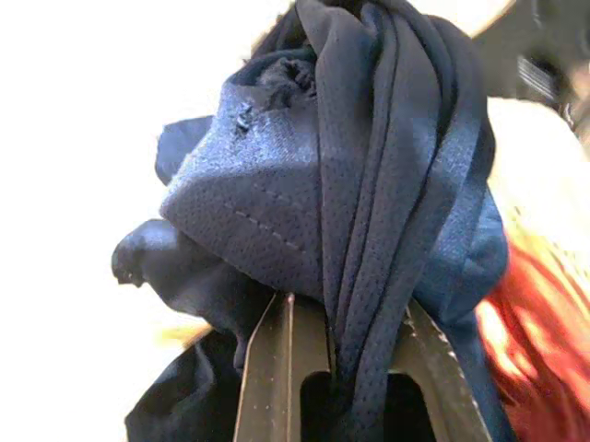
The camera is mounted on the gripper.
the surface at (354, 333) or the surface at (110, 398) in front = The surface at (354, 333).
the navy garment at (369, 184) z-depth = 8.5 centimetres.
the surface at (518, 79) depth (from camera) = 21.8 centimetres.
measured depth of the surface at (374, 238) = 8.1 centimetres.
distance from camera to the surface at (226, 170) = 9.6 centimetres.
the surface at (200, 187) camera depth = 9.6 centimetres.
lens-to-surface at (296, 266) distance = 9.0 centimetres.
